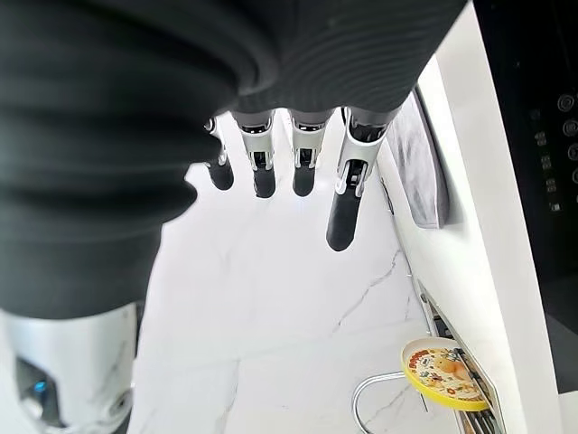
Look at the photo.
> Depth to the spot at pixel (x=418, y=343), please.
24.3 inches
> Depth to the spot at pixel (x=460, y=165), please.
11.3 inches
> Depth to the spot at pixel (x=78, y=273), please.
2.2 inches
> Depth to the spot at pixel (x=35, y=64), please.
1.6 inches
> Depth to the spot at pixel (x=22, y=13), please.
1.4 inches
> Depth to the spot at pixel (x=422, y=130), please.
12.9 inches
